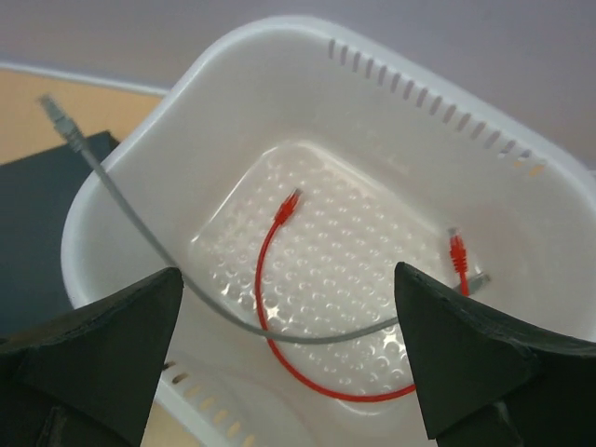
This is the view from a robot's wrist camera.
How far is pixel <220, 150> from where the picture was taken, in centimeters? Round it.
35 centimeters.
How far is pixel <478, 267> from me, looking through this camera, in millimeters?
366 millimeters.
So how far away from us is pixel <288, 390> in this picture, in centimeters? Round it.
35 centimeters.
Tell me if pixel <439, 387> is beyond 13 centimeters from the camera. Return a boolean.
False
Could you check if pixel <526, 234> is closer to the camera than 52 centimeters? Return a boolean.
True
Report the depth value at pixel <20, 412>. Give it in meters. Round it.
0.06 meters.
